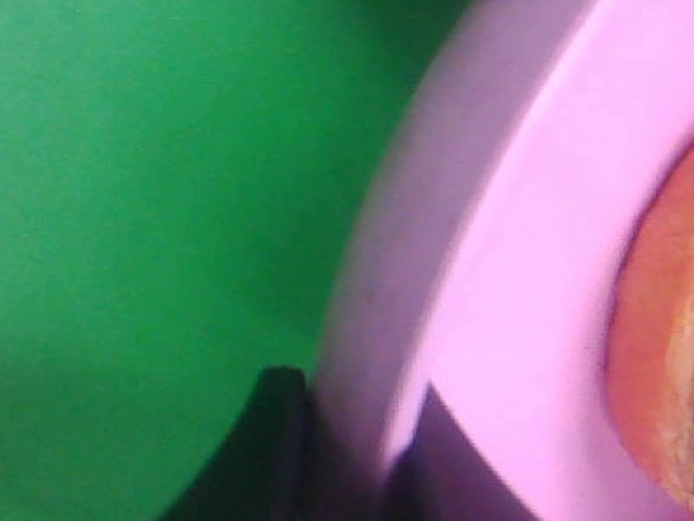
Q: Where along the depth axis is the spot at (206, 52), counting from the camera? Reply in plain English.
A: Looks like 221 mm.
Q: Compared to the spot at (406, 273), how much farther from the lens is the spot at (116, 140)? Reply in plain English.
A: Roughly 123 mm.
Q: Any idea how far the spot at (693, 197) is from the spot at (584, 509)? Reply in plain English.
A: I get 63 mm.
